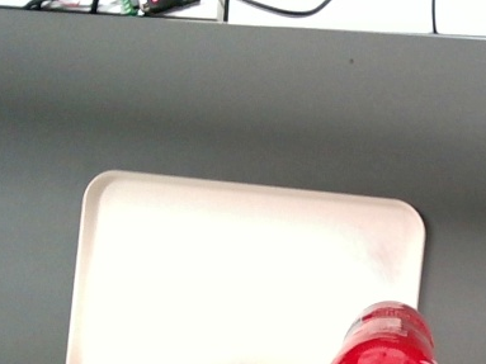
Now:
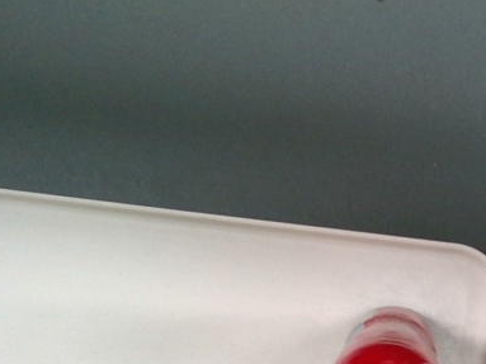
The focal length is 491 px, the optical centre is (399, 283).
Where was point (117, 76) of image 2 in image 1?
[198, 106]
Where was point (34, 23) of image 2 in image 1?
[150, 76]
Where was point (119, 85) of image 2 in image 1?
[200, 111]
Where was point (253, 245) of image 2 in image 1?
[279, 203]
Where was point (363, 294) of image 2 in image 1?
[343, 231]
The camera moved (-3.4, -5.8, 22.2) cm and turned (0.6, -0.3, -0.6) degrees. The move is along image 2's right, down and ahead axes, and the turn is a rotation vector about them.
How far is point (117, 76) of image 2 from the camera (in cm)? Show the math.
Match in image 1: (198, 106)
Lens distortion: small
With the camera's turn undone = (198, 106) rotated by (-0.6, 0.3, 0.6) degrees = (204, 110)
Shift in x = 204 - 117 = 87 px
Pixels from centre = 204 - 399 = -195 px
Depth = (focal length × move right - pixels from centre × move ahead) / shift = (491 × (-3.4) - (-195) × 22.2) / 87 = (-1669.4 - (-4329)) / 87 = 2659.6 / 87 = 30.6 cm
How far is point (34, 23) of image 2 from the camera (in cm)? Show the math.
Match in image 1: (150, 76)
Lens distortion: small
With the camera's turn undone = (150, 76) rotated by (-0.6, 0.3, 0.6) degrees = (156, 80)
Shift in x = 156 - 34 = 122 px
Pixels from centre = 156 - 399 = -243 px
Depth = (focal length × move right - pixels from centre × move ahead) / shift = (491 × (-3.4) - (-243) × 22.2) / 122 = (-1669.4 - (-5394.6)) / 122 = 3725.2 / 122 = 30.5 cm
